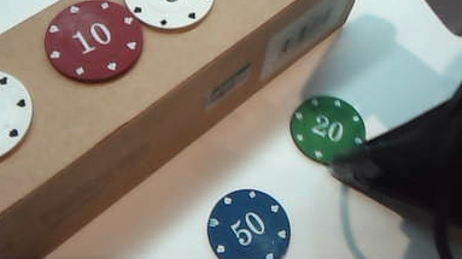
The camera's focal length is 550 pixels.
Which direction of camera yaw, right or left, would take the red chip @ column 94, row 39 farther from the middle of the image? right
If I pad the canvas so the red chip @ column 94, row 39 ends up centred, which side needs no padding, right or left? right
